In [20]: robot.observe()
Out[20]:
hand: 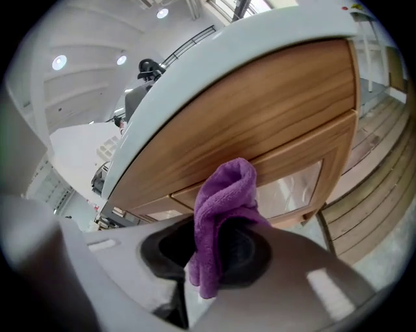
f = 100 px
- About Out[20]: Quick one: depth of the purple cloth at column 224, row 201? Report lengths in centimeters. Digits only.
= 8.3
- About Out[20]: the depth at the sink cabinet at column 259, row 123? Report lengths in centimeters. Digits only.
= 7.2
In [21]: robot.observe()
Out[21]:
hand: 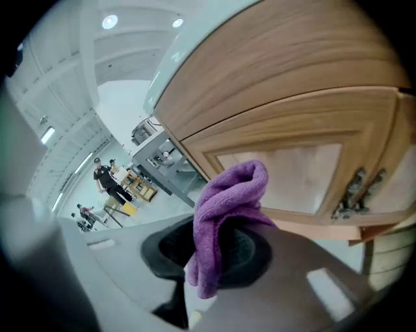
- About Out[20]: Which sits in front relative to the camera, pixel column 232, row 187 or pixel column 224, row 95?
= pixel column 224, row 95
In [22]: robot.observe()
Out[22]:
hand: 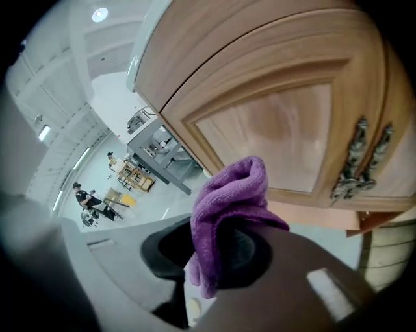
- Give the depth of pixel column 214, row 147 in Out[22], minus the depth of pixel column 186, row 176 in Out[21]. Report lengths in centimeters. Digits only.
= -101.5
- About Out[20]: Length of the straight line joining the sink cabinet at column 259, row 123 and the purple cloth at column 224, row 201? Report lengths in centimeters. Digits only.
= 7.3
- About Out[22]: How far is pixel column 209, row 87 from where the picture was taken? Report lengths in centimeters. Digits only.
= 9.0
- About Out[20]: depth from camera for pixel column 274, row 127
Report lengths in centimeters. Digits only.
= 7.3
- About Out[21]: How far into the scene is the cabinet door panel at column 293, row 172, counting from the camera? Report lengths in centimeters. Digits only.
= 11.8
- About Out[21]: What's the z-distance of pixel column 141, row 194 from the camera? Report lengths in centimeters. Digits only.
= 178.1
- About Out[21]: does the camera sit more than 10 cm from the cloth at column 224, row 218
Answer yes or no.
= No
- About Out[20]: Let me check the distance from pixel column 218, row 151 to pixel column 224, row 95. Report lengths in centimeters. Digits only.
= 4.9
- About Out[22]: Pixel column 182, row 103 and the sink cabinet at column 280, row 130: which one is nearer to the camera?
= sink cabinet at column 280, row 130
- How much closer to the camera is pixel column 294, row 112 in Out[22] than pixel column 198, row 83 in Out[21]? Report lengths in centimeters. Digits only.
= 2.5
